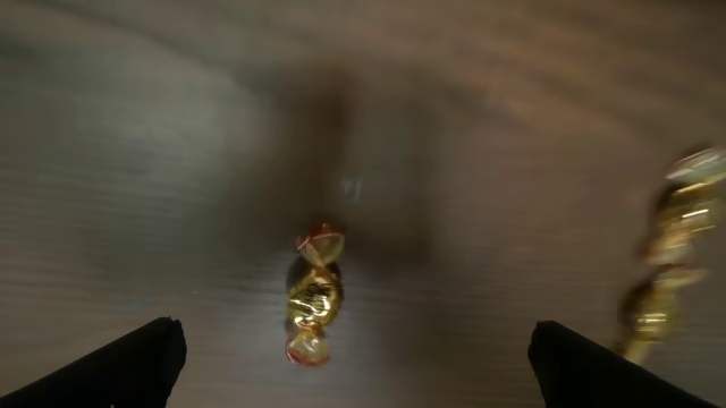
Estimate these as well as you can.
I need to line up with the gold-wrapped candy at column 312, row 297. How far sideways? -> 2.0 centimetres left.
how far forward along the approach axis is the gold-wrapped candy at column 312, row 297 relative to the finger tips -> Approximately 3.9 centimetres.
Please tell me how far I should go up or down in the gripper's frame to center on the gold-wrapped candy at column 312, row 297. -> 2.7 centimetres down.
